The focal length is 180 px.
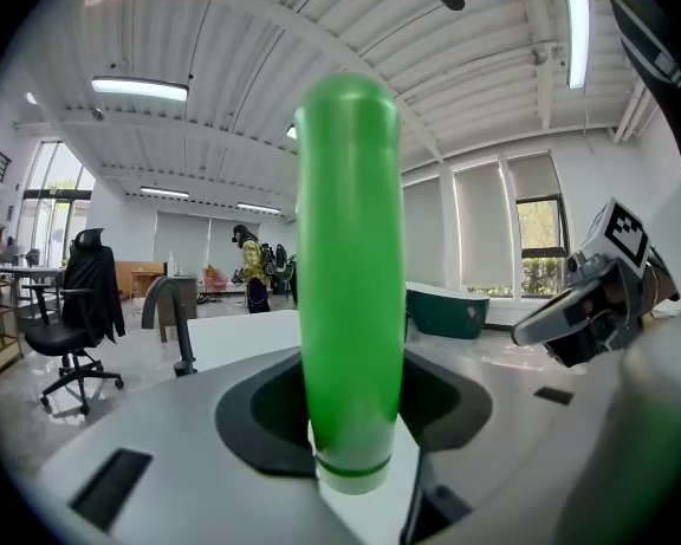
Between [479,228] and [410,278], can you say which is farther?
[410,278]

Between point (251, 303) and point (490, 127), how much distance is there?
13.235 feet

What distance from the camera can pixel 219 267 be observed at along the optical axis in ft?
14.922

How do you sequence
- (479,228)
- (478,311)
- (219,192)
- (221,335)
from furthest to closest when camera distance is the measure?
1. (219,192)
2. (479,228)
3. (478,311)
4. (221,335)

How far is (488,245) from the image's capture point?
215.6 cm

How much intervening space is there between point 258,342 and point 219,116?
2.817 meters

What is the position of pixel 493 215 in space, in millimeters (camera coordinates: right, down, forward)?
(2277, -814, 2046)

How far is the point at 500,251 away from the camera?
2.033m

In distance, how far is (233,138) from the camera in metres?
2.027

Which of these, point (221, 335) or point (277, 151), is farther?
point (277, 151)

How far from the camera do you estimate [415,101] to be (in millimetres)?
1464

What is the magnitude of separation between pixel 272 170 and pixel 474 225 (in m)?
3.837

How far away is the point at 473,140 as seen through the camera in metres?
1.805

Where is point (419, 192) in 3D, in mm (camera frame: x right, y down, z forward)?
(1441, -1469, 2889)

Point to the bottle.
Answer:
(350, 278)

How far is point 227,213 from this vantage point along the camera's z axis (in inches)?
172.92

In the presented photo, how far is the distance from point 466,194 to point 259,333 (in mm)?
3239

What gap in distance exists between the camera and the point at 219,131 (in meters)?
1.856
